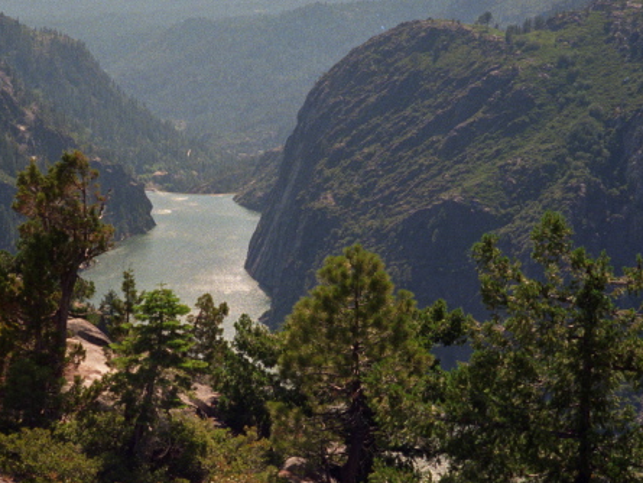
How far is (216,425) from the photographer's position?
103 feet

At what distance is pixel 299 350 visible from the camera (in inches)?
1046

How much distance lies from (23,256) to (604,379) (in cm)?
1552

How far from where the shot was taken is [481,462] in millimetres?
19261

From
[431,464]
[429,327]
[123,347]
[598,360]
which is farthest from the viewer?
[429,327]

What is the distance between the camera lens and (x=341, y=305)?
26.4 metres

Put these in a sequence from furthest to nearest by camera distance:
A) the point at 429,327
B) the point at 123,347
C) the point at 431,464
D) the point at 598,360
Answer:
1. the point at 429,327
2. the point at 431,464
3. the point at 123,347
4. the point at 598,360

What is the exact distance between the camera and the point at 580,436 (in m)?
18.4

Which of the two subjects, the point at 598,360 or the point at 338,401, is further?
the point at 338,401

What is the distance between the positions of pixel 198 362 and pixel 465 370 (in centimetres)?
819

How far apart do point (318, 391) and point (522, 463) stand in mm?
9526

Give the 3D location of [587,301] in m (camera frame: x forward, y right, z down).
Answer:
(18.44, 6.15, 1.46)

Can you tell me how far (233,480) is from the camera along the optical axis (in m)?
12.5

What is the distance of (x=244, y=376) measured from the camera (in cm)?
3386

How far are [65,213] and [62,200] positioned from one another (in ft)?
1.26

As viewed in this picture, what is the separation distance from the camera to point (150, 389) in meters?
22.0

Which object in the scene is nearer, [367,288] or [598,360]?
[598,360]

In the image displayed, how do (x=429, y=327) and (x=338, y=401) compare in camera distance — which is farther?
(x=429, y=327)

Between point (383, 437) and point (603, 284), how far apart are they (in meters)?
10.8

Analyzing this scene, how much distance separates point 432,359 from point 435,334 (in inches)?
159

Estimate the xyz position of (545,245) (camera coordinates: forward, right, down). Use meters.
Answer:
(19.60, 5.49, 0.15)

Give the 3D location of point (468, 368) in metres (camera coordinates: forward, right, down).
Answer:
(20.52, 3.89, 3.42)

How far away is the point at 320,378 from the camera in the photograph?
26.8 metres
